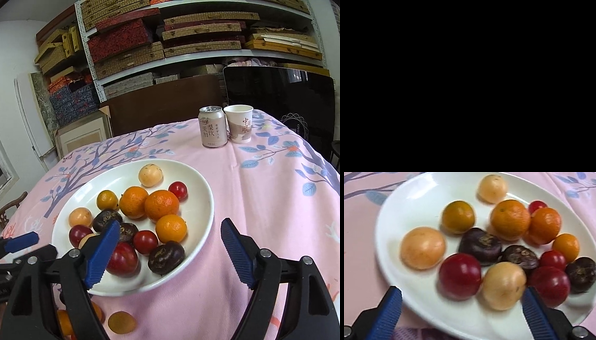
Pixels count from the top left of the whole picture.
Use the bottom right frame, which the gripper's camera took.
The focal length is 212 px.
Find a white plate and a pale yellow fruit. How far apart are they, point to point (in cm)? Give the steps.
White plate: at (410, 203), depth ≈ 24.5 cm
Pale yellow fruit: at (503, 285), depth ≈ 16.3 cm
Difference in the image plane ≈ 12.3 cm
Depth difference = 24.5 - 16.3 = 8.2 cm
Total distance = √(difference in the image plane² + depth difference²) = √(12.3² + 8.2²) = 14.8 cm
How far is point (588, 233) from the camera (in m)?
0.242
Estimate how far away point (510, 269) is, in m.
0.170
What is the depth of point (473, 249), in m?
0.201
